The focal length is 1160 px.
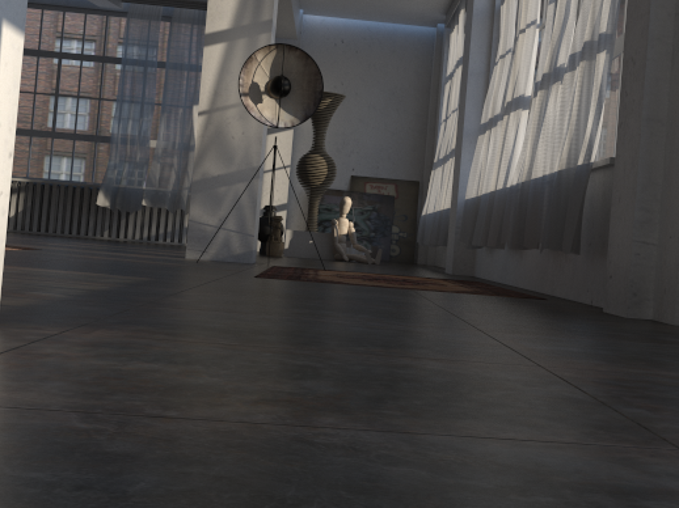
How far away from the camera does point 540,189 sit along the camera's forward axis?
25.9ft

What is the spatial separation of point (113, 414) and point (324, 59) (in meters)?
18.1

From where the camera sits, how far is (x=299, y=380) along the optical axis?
2.12 metres

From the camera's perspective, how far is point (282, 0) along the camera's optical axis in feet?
51.9

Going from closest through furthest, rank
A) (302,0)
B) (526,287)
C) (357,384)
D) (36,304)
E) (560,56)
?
(357,384), (36,304), (560,56), (526,287), (302,0)

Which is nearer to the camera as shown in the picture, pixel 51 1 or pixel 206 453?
pixel 206 453

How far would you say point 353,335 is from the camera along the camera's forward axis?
322 centimetres

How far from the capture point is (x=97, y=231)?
1907 centimetres

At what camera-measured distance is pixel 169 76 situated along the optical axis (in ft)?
62.7

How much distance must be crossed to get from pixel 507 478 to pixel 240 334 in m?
1.73

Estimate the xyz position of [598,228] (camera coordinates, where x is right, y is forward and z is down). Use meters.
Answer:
(1.54, 6.81, -0.15)

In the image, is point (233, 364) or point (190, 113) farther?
point (190, 113)

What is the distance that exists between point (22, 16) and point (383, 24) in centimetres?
1702

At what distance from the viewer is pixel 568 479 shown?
52.7 inches

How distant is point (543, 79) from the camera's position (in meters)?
8.28

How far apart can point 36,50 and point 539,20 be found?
1159cm

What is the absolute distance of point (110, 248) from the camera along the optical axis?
1247 centimetres

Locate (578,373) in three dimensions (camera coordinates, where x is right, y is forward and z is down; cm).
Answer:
(54, 260, 27)

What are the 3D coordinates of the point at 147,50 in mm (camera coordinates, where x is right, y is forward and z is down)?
(-3102, 19172, -3318)

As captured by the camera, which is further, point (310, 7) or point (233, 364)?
point (310, 7)

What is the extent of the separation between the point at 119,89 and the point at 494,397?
58.5ft

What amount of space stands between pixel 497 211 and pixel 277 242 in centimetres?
615

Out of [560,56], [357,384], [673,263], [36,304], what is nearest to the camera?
[357,384]
